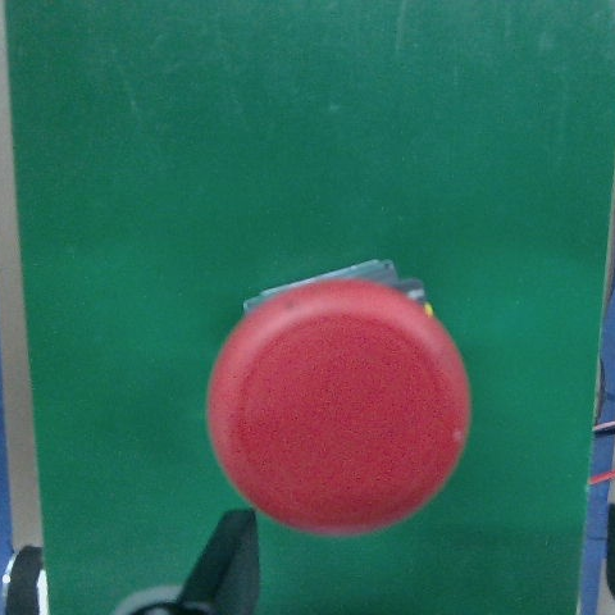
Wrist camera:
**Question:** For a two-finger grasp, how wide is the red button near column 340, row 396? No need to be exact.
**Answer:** 6 centimetres

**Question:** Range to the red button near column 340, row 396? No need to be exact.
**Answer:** 13 centimetres

